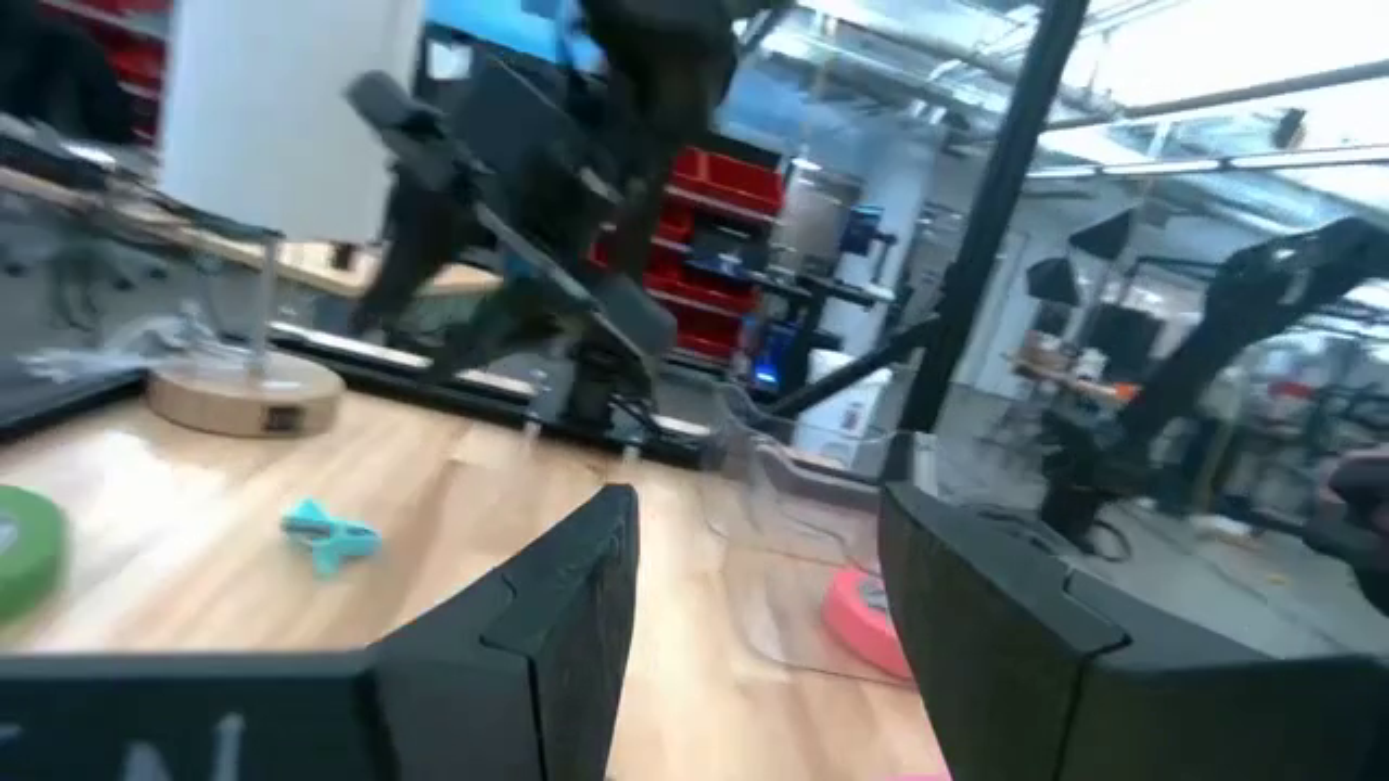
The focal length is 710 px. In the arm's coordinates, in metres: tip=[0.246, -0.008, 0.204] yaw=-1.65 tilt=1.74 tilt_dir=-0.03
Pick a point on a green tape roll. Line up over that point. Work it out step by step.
Green tape roll: pixel (31, 517)
Going straight down, the gripper lands: below the image
Error right in the image ~ -0.315 m
Error up in the image ~ 0.236 m
Image right, in the arm's axes = (cos(yaw), sin(yaw)) = (cos(-1.65), sin(-1.65)) = (-0.079, -0.997)
Image up, in the arm's axes = (-sin(yaw), cos(yaw)) = (0.997, -0.079)
Move = error right * image right + error up * image up = -0.315 * (-0.079, -0.997) + 0.236 * (0.997, -0.079) = (0.260, 0.295) m
Target = tip + move = (0.246, -0.008) + (0.260, 0.295) = (0.506, 0.287) m
Distance to move = sqrt(0.260**2 + 0.295**2) = 0.393 m
Already lined up (within 0.02 m)? 0.393 >= 0.02, so no
